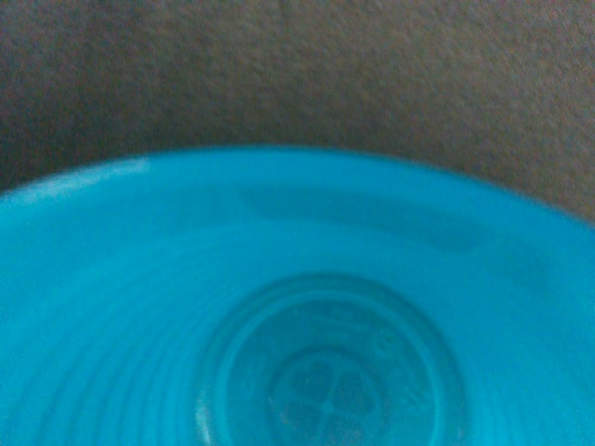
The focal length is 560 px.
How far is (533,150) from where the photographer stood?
0.141 m

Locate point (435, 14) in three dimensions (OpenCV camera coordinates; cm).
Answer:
(3.4, -5.2, 14.1)

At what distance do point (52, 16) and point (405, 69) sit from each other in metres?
0.089

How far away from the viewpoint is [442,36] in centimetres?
14.1

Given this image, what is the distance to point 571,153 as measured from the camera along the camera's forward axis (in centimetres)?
14.0

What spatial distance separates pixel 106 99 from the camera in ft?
0.466

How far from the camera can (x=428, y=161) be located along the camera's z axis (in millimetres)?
141

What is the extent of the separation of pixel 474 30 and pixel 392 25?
20 millimetres

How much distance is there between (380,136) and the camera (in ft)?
0.463

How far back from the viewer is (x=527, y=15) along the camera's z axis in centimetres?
14.1

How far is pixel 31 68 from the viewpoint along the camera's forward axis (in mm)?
142

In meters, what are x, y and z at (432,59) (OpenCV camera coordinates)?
(0.033, -0.041, 0.141)

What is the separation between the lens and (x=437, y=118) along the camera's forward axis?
14.1cm

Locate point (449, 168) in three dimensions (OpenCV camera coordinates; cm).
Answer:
(3.7, -1.4, 14.1)

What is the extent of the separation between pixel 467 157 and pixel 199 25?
74 millimetres

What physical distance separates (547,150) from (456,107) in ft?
0.081

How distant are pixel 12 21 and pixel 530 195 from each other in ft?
0.445
